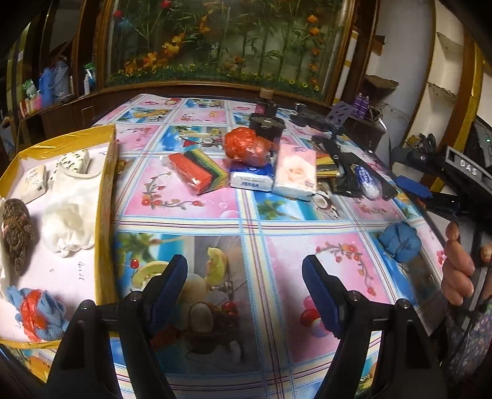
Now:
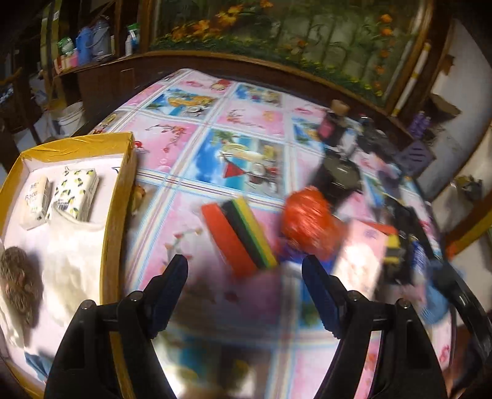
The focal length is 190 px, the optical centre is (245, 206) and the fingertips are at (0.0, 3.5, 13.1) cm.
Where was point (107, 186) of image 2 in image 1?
[97, 162]
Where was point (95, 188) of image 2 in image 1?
[88, 163]
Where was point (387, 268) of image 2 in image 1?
[332, 180]
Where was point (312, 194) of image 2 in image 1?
[243, 128]
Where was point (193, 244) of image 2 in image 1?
[165, 180]
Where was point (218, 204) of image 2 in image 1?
[180, 153]
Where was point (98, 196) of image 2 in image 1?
[90, 168]
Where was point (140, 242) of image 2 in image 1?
[125, 186]
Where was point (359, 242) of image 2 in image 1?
[289, 155]
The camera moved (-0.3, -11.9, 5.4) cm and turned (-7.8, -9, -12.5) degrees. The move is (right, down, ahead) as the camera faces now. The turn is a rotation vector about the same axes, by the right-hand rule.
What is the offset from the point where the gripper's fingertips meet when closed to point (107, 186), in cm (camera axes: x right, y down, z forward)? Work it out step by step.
Match in image 1: (97, 162)
Lens distortion: too large to triangulate
Estimated depth ≈ 18.5 cm
Right of the camera ≈ -16.7 cm
Down from the camera ≈ -2.4 cm
From the fingertips = (right, down, depth) - fingertips = (-16.7, -2.4, 18.5) - (0.0, 3.5, 13.1) = (-16.7, -5.9, 5.4) cm
Between the fingers? no
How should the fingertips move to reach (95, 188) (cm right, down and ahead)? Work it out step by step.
Match in image 1: (88, 163)
Lens distortion: too large to triangulate
Estimated depth ≈ 17.0 cm
Right of the camera ≈ -17.6 cm
Down from the camera ≈ -2.1 cm
From the fingertips = (right, down, depth) - fingertips = (-17.6, -2.1, 17.0) - (0.0, 3.5, 13.1) = (-17.6, -5.6, 3.9) cm
Between the fingers? no
